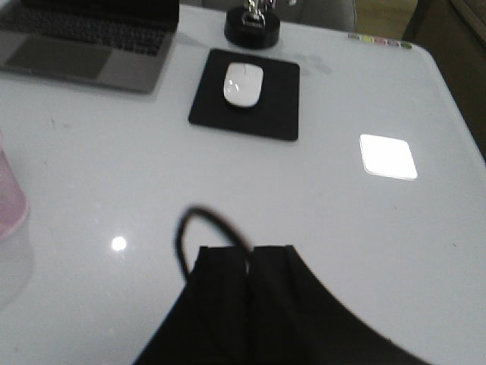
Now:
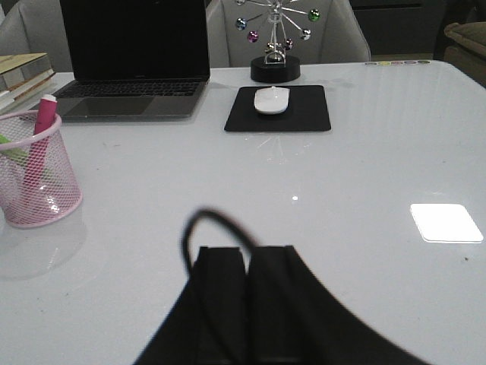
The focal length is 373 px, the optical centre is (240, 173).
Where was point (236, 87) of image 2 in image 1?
[207, 46]
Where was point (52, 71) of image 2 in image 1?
out of view
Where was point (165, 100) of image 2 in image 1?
[125, 59]
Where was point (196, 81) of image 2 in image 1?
[162, 30]
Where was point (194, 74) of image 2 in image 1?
[160, 16]
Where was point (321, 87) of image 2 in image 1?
[297, 67]
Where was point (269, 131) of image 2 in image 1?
[236, 131]
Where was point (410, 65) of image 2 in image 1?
[390, 48]
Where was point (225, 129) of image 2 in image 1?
[189, 120]
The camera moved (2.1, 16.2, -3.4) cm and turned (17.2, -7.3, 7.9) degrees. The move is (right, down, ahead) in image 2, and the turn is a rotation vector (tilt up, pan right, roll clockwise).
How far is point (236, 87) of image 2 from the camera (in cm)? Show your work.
Match in image 1: (207, 46)
Lens distortion: small
Corrected for the turn = (207, 46) rotated by (-17.2, 7.3, -7.9) degrees = (247, 165)
Disparity in y = 165 - 87 = 78 px
Pixels from centre = 165 - 173 = -8 px
Depth = (focal length * move down - pixels from centre * move ahead) / disparity = (373 * 16.2 - (-8) * (-3.4)) / 78 = (6042.6 - 27.2) / 78 = 6015.4 / 78 = 77.1 cm
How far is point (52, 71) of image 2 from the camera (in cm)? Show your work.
Match in image 1: out of view, so can't triangulate
Estimated depth: about 82.4 cm
